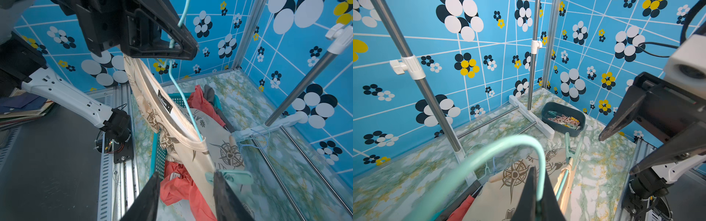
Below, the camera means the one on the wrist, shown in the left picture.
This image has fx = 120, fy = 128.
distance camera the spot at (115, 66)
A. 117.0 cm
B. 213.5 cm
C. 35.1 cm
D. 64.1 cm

D

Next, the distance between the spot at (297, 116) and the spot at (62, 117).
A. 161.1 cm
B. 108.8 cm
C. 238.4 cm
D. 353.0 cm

B

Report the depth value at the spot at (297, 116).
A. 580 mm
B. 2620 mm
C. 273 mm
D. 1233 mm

A

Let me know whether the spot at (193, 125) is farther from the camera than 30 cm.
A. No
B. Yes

A

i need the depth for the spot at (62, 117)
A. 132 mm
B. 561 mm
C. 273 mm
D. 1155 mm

B

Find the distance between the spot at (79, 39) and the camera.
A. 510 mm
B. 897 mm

A

